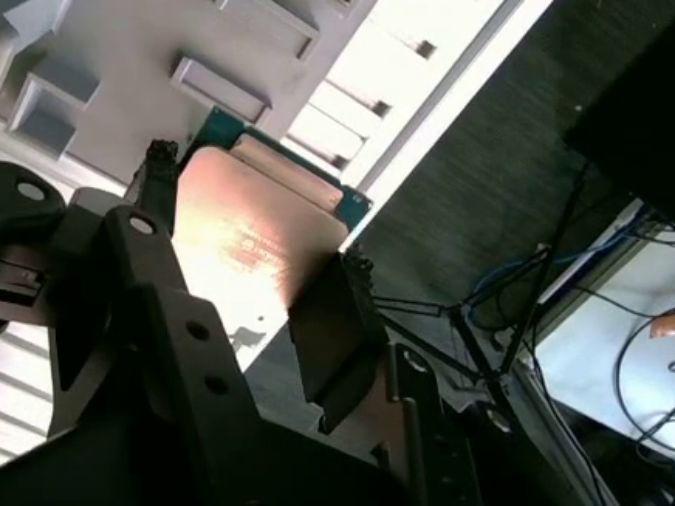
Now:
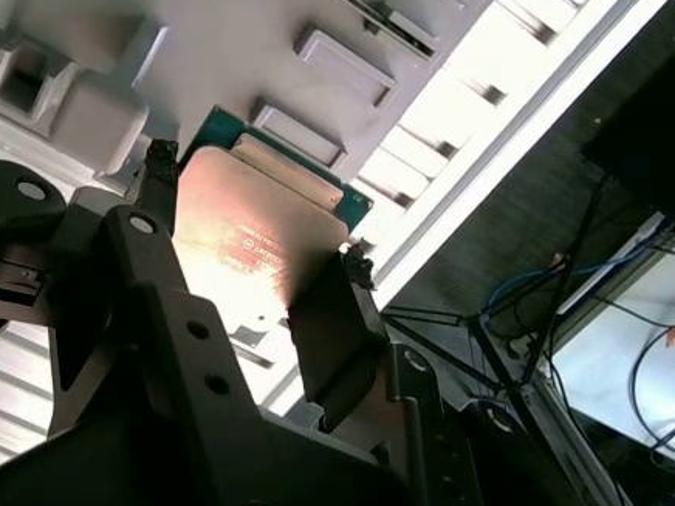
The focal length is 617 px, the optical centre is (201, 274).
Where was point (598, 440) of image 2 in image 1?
[583, 433]
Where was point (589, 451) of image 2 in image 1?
[568, 441]
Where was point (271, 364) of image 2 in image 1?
hidden
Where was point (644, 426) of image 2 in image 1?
[629, 418]
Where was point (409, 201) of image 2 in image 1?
[344, 163]
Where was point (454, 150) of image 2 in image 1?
[387, 109]
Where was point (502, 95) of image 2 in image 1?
[433, 48]
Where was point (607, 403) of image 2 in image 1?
[591, 394]
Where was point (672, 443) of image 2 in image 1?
[658, 436]
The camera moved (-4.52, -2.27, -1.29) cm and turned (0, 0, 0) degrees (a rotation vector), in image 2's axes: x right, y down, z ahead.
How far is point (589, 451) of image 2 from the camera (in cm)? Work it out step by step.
Match in image 1: (568, 441)
Lens distortion: small
Without the rotation = (568, 441) rotated by (0, 0, 0) degrees = (568, 441)
Parallax in x = 568 - 589 = -21 px
Pixels from centre = 568 - 201 = 367 px
Depth = (focal length * move right - pixels from centre * move ahead) / parallax = (617 * (-4.52) - 367 * (-1.29)) / (-21) = (-2788.84 - (-473.43)) / (-21) = -2315.41 / (-21) = 110.3 cm
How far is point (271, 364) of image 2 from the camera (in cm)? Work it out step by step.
Match in image 1: hidden, so can't triangulate
Depth ≈ 47.0 cm
